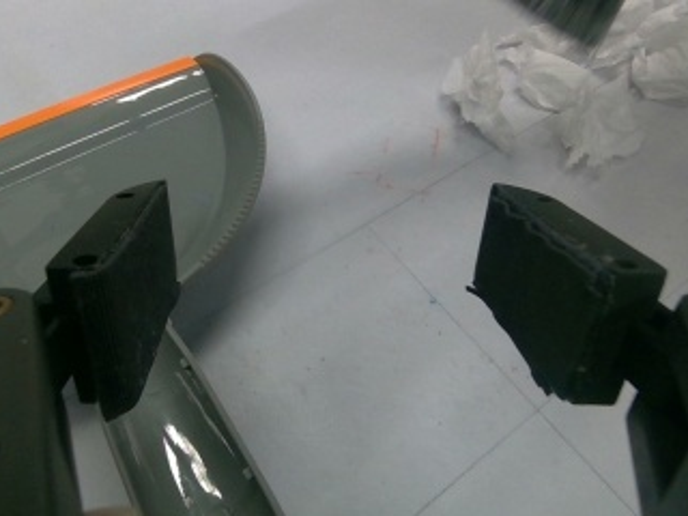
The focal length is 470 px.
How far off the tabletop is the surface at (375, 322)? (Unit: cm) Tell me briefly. The surface at (375, 322) is 0.0 centimetres above the tabletop.
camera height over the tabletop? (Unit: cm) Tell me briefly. The camera is 15.7 centimetres above the tabletop.
